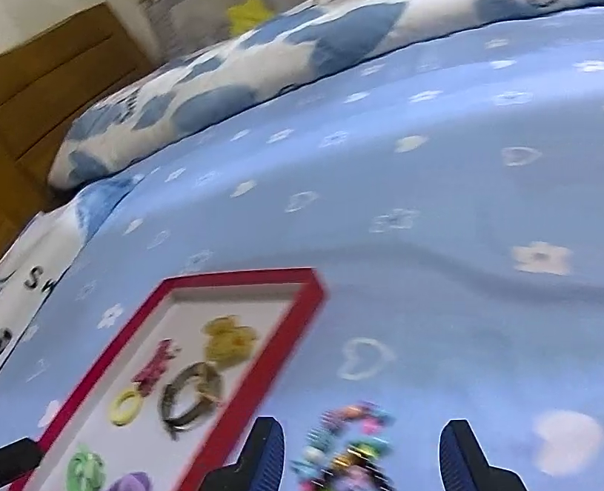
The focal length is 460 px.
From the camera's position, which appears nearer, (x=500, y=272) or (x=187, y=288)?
(x=500, y=272)

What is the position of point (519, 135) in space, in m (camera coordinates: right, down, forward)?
(0.223, -0.122, 0.431)

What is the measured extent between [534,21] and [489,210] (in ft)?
2.134

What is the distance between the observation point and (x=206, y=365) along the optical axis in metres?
0.348

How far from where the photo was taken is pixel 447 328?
0.281 meters

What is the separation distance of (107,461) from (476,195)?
0.394m

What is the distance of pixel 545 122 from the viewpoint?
1.412 feet

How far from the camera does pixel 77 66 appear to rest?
4.579 feet

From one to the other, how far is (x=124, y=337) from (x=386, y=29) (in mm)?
787

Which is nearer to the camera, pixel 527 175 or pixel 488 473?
pixel 488 473

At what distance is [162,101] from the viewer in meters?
1.131

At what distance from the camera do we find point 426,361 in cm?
27.0

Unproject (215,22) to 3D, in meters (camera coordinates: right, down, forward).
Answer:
(-0.361, -0.893, 1.647)

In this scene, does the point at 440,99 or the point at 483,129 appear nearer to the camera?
the point at 483,129

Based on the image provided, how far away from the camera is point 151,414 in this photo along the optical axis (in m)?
0.352

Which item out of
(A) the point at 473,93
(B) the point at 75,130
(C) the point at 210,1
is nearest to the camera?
(A) the point at 473,93

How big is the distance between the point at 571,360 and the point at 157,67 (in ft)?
6.227

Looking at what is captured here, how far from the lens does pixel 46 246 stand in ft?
2.709

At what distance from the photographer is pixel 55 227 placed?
2.840 ft

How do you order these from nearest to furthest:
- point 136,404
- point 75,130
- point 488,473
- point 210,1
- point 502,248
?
point 488,473 → point 502,248 → point 136,404 → point 75,130 → point 210,1

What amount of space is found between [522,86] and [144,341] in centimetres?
55.1

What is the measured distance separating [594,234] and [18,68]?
156.9cm

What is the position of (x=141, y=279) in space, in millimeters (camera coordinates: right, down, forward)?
(-214, 40, 581)
